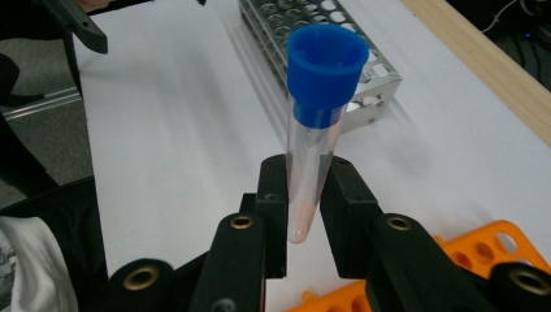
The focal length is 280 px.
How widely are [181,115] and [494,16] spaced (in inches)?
60.31

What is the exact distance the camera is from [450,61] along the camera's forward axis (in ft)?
1.299

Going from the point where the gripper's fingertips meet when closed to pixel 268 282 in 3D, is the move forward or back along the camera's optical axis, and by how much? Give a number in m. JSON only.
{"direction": "forward", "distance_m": 0.154}

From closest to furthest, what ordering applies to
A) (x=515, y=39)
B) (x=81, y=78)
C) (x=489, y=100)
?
(x=489, y=100)
(x=81, y=78)
(x=515, y=39)

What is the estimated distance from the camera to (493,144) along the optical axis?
0.333 metres

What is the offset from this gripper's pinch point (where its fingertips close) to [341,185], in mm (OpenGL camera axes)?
(10, -2, 33)

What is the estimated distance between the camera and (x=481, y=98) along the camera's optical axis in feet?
1.199

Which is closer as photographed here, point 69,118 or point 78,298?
point 78,298

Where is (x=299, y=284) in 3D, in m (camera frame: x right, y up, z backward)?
(0.023, -0.121, -0.266)

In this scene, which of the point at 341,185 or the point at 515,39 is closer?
the point at 341,185

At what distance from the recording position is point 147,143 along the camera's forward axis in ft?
1.117

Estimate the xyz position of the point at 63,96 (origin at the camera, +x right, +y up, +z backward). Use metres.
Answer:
(-0.912, 0.254, -1.204)

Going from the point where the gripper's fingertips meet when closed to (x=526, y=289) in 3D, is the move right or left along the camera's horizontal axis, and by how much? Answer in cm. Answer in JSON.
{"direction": "right", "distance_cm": 3.7}

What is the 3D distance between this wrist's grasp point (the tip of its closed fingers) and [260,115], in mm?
253

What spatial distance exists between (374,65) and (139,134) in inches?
11.20

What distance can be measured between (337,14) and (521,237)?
11.46 inches

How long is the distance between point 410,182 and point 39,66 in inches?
64.98

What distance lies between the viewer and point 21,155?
1.529ft

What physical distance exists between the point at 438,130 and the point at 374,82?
123mm

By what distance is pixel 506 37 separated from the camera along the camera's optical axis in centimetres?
135.3

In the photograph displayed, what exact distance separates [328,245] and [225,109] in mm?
204

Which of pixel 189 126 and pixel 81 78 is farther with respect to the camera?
pixel 81 78

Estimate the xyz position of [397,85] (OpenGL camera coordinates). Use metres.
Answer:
(0.128, 0.074, -0.296)

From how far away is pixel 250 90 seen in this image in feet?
1.234

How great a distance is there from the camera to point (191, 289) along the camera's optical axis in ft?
0.205

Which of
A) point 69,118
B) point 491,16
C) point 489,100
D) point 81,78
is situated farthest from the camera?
point 491,16

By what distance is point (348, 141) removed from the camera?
1.108 feet
